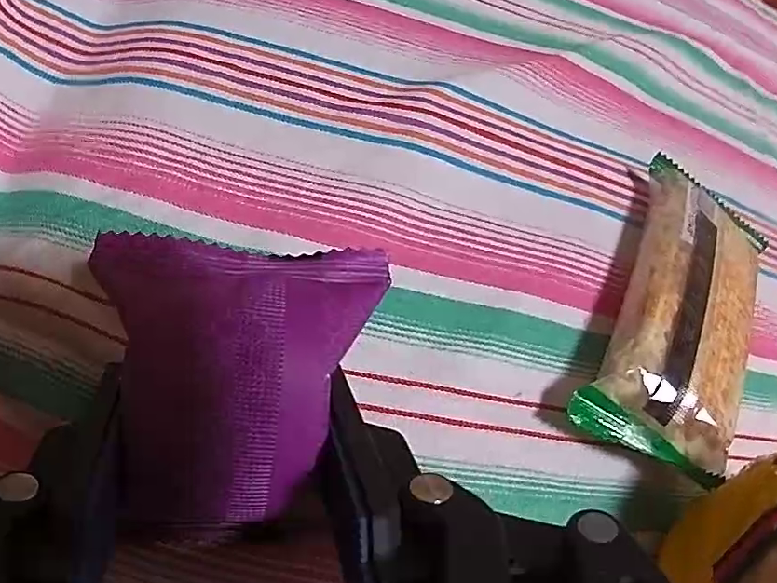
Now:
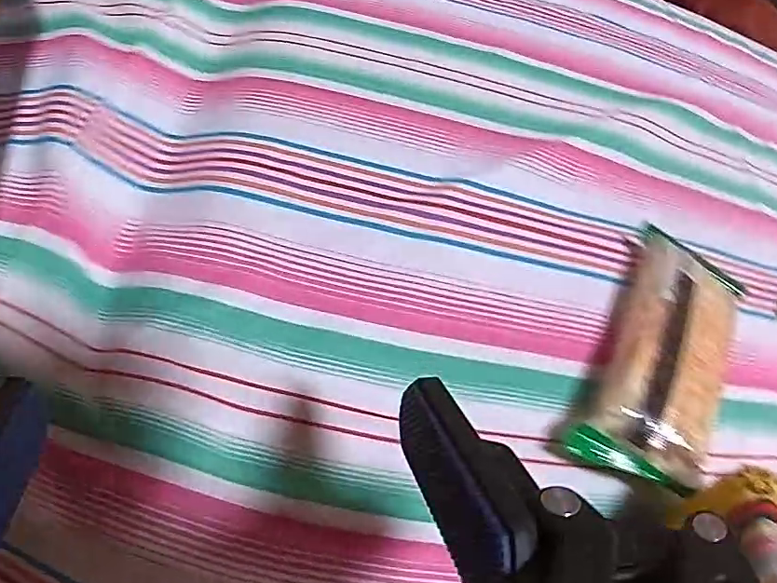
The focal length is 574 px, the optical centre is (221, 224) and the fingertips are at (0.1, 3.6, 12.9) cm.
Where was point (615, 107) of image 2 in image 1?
[615, 31]
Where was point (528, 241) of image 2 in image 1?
[519, 161]
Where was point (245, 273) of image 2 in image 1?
[163, 178]
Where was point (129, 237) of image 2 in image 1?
[27, 134]
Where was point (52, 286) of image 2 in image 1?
out of view
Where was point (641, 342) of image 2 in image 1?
[659, 291]
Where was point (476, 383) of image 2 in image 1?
[455, 328]
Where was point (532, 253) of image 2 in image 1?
[523, 176]
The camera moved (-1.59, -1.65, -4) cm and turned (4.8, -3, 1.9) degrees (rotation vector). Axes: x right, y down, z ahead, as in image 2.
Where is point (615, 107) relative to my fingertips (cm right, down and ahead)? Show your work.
Same point in image 1: (615, 31)
Lens distortion: too large to triangulate
Depth by eye: about 25.6 cm
Right of the camera: about 21.7 cm
Down from the camera: about -6.4 cm
Offset = (right, down, depth) - fingertips = (21.7, -6.4, 25.6) - (0.1, 3.6, 12.9) = (21.6, -10.0, 12.7) cm
If I closed now, would that point be between the fingertips? no
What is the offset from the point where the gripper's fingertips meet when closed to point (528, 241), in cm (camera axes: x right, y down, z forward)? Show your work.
Same point in image 1: (519, 161)
Lens distortion: too large to triangulate
Depth by eye: about 20.6 cm
Right of the camera: about 12.3 cm
Down from the camera: about 0.7 cm
Offset = (right, down, depth) - fingertips = (12.3, 0.7, 20.6) - (0.1, 3.6, 12.9) = (12.2, -2.9, 7.7) cm
If I closed now, would that point be between the fingertips? no
